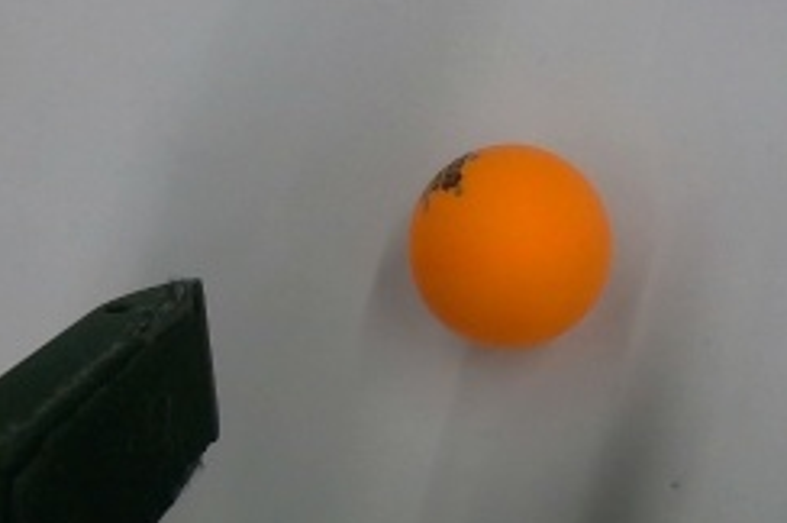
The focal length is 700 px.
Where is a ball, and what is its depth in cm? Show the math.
Position in the image: (511, 250)
Edges: (408, 246), (611, 246)
Apparent size = 611 - 408 = 203 px
Real size: about 3.9 cm
Distance from the camera = focal length * real size / apparent size = 700 * 3.9 / 203 = 13.4 cm
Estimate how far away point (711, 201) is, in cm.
16.0
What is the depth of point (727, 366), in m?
0.152
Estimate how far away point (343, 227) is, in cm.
17.1
